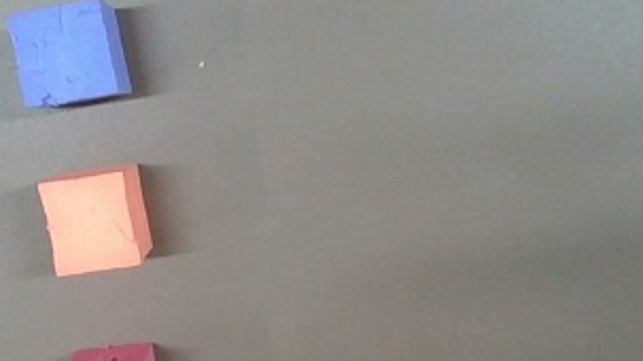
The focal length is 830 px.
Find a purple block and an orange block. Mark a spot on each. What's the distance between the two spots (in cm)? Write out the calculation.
Purple block: at (68, 49), depth ≈ 51.9 cm
Orange block: at (94, 209), depth ≈ 53.8 cm
Difference in the image plane ≈ 10.0 cm
Depth difference = 53.8 − 51.9 = 1.9 cm
Distance = √(difference in the image plane² + depth difference²) = √(10.0² + 1.9²) = 10.2 cm
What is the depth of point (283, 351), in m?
0.623
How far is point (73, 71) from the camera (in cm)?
52.2
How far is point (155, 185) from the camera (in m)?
0.595
